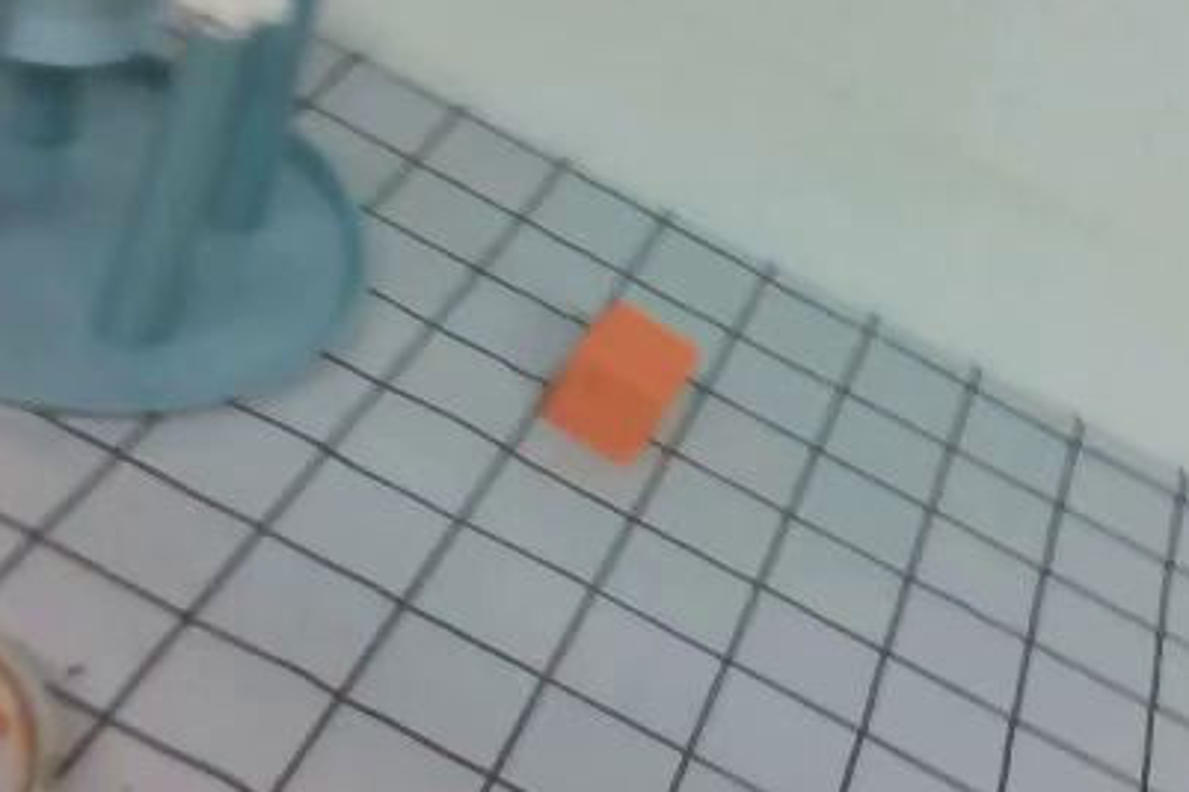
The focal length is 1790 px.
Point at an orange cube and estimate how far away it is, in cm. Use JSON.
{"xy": [627, 369], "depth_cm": 61.8}
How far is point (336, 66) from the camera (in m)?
0.739
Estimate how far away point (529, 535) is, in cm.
58.8
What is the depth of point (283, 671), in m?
0.508
